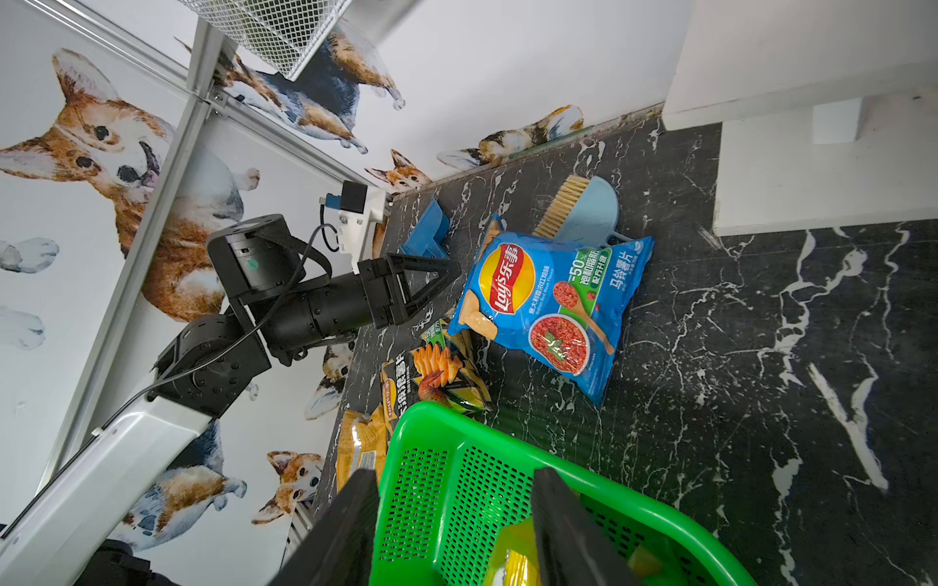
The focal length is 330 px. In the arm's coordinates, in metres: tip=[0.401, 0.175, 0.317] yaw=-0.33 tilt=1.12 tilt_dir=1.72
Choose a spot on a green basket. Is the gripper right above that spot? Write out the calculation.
Green basket: pixel (634, 497)
Where the gripper would land: (693, 477)
Offset right in the image: about -0.020 m
Offset up in the image: about -0.011 m
Image right, in the arm's axes = (cos(yaw), sin(yaw)) = (cos(-0.33), sin(-0.33)) = (0.946, -0.324)
Image up, in the arm's axes = (-sin(yaw), cos(yaw)) = (0.324, 0.946)
Move = offset right * image right + offset up * image up = -0.020 * (0.946, -0.324) + (-0.011) * (0.324, 0.946) = (-0.022, -0.004) m
New position = tip + move = (0.401, 0.175) + (-0.022, -0.004) = (0.379, 0.171) m
Length of the move = sqrt((-0.022)^2 + (-0.004)^2) = 0.022 m
Lined up (within 0.02 m)? 0.022 >= 0.02, so no
